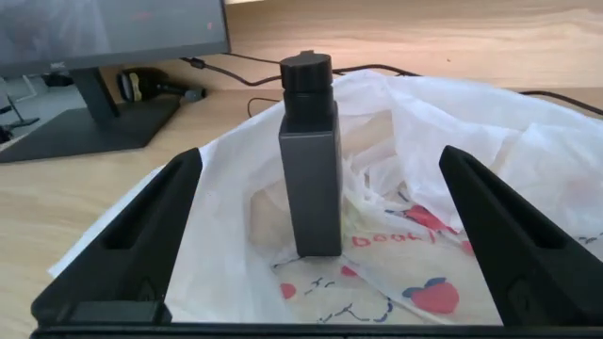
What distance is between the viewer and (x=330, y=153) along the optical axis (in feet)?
0.58

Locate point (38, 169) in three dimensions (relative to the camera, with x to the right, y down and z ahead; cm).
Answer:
(-36.2, 0.2, 42.5)

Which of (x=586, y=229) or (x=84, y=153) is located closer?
(x=586, y=229)

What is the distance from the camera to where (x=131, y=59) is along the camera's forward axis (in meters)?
0.44

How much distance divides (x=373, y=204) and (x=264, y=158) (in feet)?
0.34

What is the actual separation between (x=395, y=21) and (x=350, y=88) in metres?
0.24

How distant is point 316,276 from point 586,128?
0.670 ft

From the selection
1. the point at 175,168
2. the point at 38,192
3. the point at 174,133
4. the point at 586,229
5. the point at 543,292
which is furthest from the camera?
the point at 174,133

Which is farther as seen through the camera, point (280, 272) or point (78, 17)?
point (78, 17)

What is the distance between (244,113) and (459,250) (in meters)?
0.38

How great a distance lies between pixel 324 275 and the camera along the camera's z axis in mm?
220

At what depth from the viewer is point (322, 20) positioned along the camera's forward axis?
0.49 metres

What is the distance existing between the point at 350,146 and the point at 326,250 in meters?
0.13

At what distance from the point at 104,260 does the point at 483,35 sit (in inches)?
20.69

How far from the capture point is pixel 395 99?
276 mm

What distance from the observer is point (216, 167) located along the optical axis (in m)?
0.21

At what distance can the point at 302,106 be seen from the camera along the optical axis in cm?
18.1

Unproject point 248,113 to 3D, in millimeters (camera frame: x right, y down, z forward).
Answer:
(-85, -89, 502)

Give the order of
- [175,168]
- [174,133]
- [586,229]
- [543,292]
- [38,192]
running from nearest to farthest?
[543,292] < [175,168] < [586,229] < [38,192] < [174,133]

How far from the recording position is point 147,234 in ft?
0.26

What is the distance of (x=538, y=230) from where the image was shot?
3.17 inches

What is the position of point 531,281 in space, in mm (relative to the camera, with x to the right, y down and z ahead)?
(55, 27, 72)

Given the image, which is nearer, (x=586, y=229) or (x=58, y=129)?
(x=586, y=229)
